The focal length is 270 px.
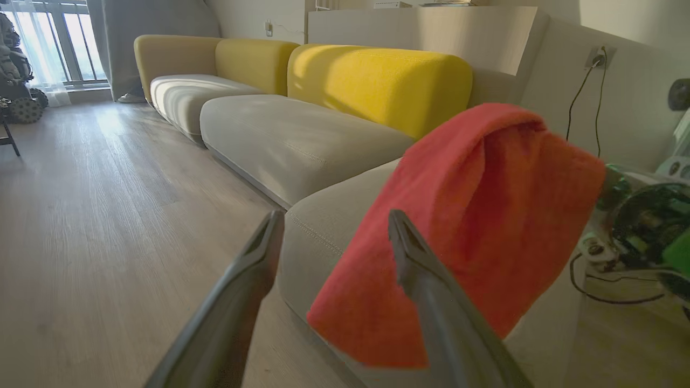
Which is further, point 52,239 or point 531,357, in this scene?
point 52,239

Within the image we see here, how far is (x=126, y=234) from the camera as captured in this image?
0.950m

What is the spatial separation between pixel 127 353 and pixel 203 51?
2553 millimetres

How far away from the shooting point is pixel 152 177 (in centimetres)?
133.1

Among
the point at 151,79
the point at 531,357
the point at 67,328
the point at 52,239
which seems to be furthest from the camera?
the point at 151,79

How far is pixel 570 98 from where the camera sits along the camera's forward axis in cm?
111.3

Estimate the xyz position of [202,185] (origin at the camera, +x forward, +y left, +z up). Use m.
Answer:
(1.295, 0.690, 0.003)

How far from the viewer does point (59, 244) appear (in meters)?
0.870

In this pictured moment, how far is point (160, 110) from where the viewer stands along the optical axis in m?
2.057

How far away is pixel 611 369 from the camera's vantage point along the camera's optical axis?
62.7 cm

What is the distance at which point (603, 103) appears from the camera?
1036 millimetres

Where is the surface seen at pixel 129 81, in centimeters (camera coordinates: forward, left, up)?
(255.6, 212.3, 105.1)

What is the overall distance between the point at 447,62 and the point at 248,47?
1595 millimetres

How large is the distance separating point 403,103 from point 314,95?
635mm

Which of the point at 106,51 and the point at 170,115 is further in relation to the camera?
the point at 106,51

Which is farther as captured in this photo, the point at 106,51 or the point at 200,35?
the point at 200,35

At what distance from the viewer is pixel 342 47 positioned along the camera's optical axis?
1466 millimetres

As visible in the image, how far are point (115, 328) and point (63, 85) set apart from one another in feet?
10.562

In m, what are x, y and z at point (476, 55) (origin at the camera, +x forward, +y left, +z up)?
(1.189, -0.616, 0.602)

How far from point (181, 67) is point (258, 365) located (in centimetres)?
261.6

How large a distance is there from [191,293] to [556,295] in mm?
854

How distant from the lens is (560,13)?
42.36 inches

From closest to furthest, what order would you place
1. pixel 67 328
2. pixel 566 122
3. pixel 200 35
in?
pixel 67 328 → pixel 566 122 → pixel 200 35
